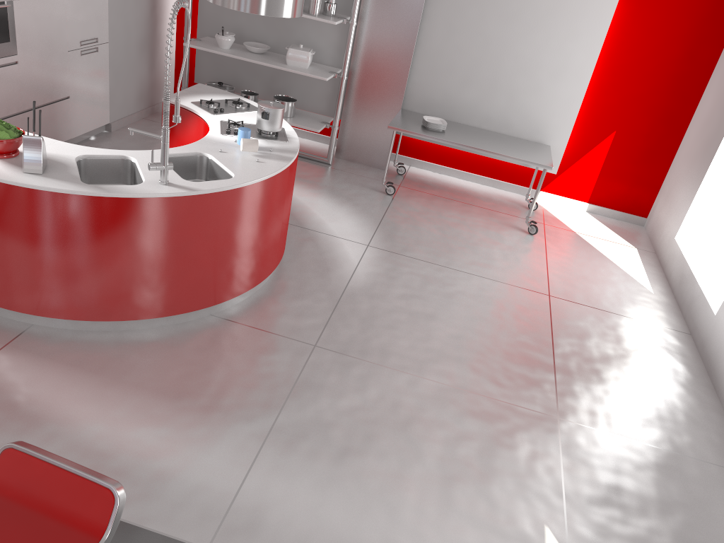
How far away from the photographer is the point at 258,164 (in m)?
3.85

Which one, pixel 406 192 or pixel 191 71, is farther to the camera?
pixel 191 71

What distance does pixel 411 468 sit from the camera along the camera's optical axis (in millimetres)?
3114

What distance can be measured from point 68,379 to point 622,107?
5.58 metres

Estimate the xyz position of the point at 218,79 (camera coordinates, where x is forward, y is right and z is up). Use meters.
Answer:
(6.79, -1.55, 2.08)

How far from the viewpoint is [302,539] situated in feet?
8.70

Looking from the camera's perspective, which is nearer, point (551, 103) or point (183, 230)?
point (183, 230)

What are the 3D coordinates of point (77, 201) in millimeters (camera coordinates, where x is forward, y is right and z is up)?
(3125, -1418, 347)

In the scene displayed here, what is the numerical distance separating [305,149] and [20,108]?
9.25ft

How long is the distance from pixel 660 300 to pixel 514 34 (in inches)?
110

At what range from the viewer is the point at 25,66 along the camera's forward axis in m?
4.86

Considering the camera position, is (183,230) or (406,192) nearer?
(183,230)

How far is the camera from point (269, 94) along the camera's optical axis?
22.1 ft

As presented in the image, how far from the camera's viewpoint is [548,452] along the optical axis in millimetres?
3402

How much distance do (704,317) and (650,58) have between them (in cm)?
275

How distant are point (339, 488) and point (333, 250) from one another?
2341 millimetres

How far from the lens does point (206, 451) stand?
9.73 ft

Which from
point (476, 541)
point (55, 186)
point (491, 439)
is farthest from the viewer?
point (491, 439)

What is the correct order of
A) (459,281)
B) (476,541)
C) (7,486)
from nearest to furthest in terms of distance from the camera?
(7,486) < (476,541) < (459,281)

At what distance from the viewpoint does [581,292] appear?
16.8ft

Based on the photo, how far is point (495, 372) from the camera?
394 centimetres

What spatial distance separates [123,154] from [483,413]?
2541 mm

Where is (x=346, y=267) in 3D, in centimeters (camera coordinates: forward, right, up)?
(475, -12, 3)
